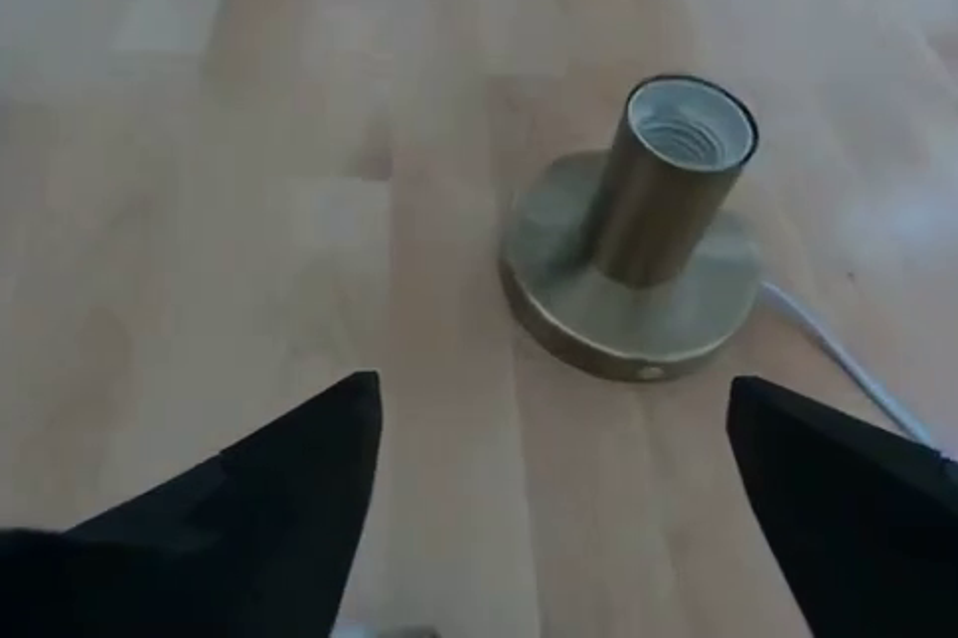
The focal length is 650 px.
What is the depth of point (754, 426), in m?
0.098
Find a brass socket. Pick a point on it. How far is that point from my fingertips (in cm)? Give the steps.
Where the fingertips would meet: at (558, 393), depth ≈ 10.9 cm
Brass socket: at (650, 221), depth ≈ 20.8 cm
Forward = object depth - fingertip depth = 20.8 - 10.9 = 9.9 cm
Right of the fingertips ≈ 3.9 cm
Down from the fingertips ≈ -3.8 cm
Total distance = sqrt(forward^2 + right^2 + down^2) = sqrt(9.9^2 + 3.9^2 + (-3.8)^2) = 11.3 cm
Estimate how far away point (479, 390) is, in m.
0.223
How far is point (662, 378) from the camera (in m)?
0.231
